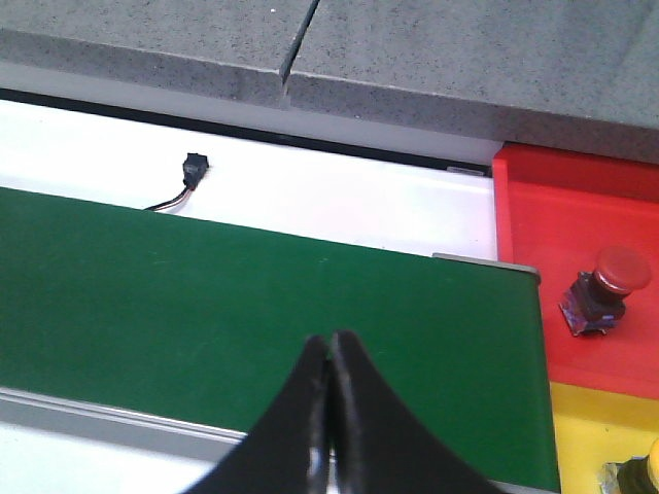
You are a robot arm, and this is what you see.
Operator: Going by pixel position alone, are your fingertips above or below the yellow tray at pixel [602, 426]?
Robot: In the picture, the fingertips are above the yellow tray at pixel [602, 426].
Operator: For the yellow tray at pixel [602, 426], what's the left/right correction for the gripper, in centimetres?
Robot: The side-to-side move that centers the gripper on the yellow tray at pixel [602, 426] is 19.5 cm right.
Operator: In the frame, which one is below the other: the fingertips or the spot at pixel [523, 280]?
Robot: The fingertips appear below the spot at pixel [523, 280] in the frame.
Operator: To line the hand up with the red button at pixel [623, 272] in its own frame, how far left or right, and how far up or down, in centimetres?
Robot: In the tool frame, pointing the fingers straight at the red button at pixel [623, 272] calls for a shift of 20.8 cm right and 8.2 cm down.
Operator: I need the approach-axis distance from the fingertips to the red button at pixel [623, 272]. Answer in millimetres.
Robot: Along the tool axis, the red button at pixel [623, 272] sits beyond the tool tip by 237 mm.
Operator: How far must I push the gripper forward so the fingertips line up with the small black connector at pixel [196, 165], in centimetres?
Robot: Only counting the approach direction, the small black connector at pixel [196, 165] is forward of the fingertip plane by 39.9 cm.
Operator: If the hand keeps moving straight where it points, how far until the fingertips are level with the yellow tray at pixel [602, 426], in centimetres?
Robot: Projected onto the approach axis, the distance from the fingertips to the yellow tray at pixel [602, 426] comes to 20.0 cm.
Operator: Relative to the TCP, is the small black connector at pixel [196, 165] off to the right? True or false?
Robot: False.
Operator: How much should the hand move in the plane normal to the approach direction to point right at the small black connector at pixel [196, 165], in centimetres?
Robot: To line the gripper up with the small black connector at pixel [196, 165] in its own frame, it should move 13.5 cm left and 4.1 cm down.
